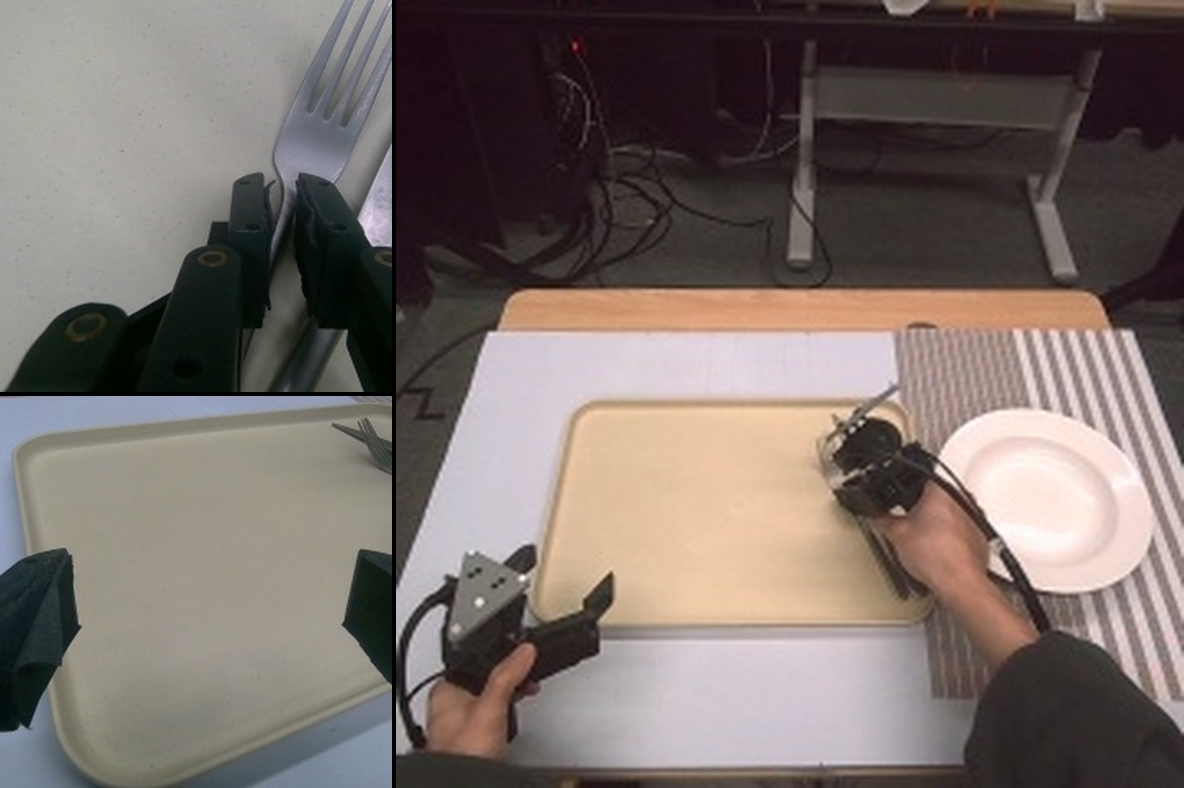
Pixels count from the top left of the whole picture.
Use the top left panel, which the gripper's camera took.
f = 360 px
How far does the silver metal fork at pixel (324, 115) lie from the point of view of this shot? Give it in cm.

about 10.1 centimeters

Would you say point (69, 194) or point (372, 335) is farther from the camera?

point (69, 194)

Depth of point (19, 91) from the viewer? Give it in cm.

about 12.5 centimeters

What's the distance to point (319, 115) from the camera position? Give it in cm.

about 10.1 centimeters

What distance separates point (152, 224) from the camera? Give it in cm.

about 11.3 centimeters

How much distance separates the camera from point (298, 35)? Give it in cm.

about 11.7 centimeters

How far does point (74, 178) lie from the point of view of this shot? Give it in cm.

about 11.8 centimeters

